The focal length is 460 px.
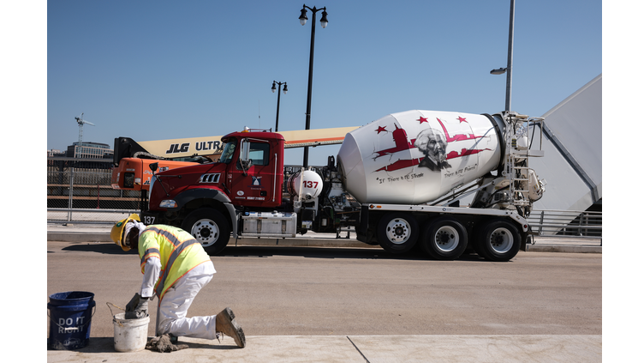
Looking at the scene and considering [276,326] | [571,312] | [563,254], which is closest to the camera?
[276,326]

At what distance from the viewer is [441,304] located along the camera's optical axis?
6.90 metres

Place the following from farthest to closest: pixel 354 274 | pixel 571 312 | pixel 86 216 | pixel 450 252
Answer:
pixel 86 216 → pixel 450 252 → pixel 354 274 → pixel 571 312

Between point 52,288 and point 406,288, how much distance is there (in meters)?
5.63

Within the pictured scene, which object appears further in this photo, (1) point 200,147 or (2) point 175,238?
(1) point 200,147

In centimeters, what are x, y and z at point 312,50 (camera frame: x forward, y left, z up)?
(1662, 36, 474)

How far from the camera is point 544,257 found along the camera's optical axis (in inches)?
524

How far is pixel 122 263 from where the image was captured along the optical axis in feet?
31.6

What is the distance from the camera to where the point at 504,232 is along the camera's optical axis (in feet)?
40.1

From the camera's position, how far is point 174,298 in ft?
14.6

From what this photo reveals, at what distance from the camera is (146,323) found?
429 centimetres

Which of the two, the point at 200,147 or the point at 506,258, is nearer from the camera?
the point at 506,258

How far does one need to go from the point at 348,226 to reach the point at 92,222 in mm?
8574

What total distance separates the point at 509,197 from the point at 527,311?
6.30m

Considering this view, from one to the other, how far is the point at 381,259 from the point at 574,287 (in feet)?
14.3

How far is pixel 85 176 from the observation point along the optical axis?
20.7 metres

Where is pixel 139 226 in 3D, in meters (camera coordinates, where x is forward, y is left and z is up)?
(4.56, 1.81, -0.44)

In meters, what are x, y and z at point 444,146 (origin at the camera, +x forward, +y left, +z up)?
(11.80, -3.16, 0.90)

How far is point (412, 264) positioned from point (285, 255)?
3.22 metres

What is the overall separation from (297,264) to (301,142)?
8206 mm

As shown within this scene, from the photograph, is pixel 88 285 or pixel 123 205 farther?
pixel 123 205

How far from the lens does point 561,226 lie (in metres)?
17.0

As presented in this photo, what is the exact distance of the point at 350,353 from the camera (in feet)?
14.3
